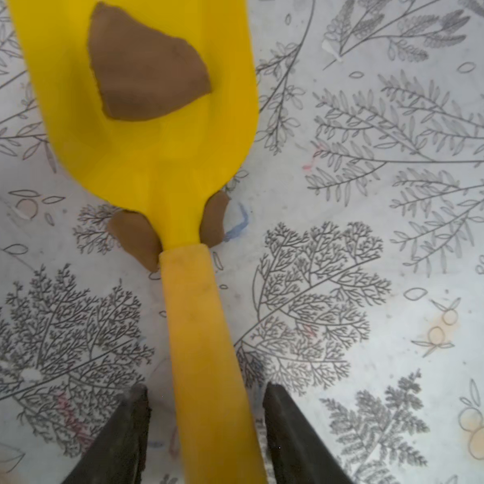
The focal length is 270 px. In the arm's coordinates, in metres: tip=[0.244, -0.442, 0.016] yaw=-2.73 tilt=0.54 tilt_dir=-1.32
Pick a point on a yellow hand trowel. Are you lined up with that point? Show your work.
Yellow hand trowel: pixel (145, 159)
Spot straight below the gripper: (202, 397)
Offset right in the picture ≈ -0.019 m
Offset up in the picture ≈ 0.077 m
Picture right, in the arm's axes = (cos(yaw), sin(yaw)) = (cos(-2.73), sin(-2.73)) = (-0.916, -0.400)
Picture up, in the arm's axes = (-sin(yaw), cos(yaw)) = (0.400, -0.916)
Move = offset right × picture right + offset up × picture up = -0.019 × (-0.916, -0.400) + 0.077 × (0.400, -0.916) = (0.048, -0.063) m
Target = tip + move = (0.244, -0.442) + (0.048, -0.063) = (0.292, -0.505) m
Length of the move = √(0.048² + (-0.063)²) = 0.079 m
Lined up (within 0.02 m)? 0.079 ≥ 0.02, so no
